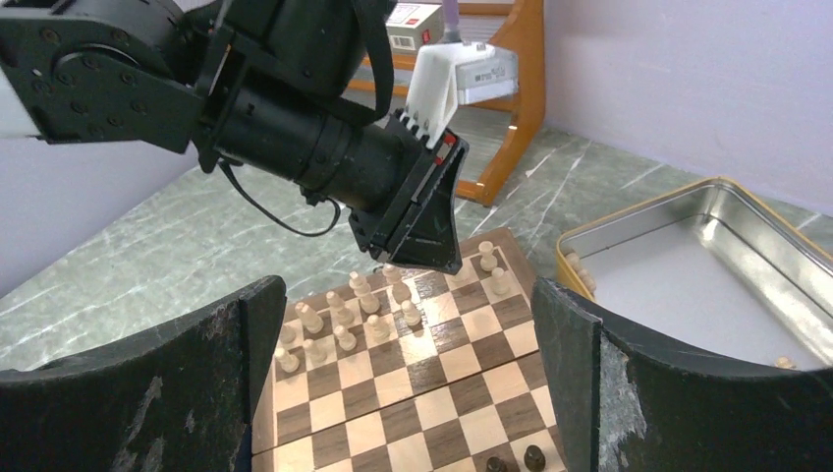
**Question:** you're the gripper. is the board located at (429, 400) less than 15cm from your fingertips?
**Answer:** No.

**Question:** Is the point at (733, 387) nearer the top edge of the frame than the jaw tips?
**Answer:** No.

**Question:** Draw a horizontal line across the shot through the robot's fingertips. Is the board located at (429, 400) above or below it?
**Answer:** Below.

